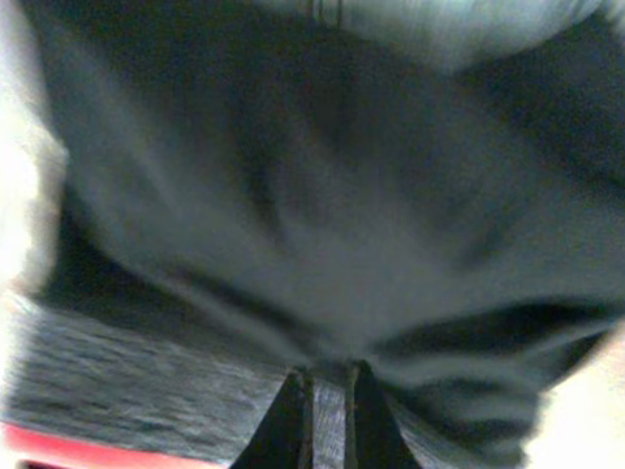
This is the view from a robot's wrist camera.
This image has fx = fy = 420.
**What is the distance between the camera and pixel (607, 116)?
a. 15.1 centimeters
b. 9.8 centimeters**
a.

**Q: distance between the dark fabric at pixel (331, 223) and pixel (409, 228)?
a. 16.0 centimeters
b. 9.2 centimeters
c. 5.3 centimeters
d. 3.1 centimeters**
d.

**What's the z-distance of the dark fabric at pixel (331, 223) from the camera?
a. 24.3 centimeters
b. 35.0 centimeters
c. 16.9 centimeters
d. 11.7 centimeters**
c.

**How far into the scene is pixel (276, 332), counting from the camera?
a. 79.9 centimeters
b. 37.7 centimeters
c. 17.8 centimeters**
c.

